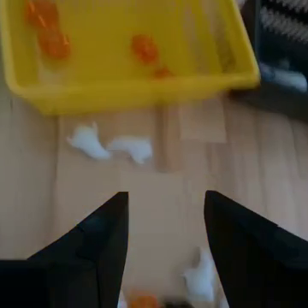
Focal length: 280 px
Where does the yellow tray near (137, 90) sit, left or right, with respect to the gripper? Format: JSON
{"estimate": "left"}
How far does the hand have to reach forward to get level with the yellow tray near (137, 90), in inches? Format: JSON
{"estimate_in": 2.7}
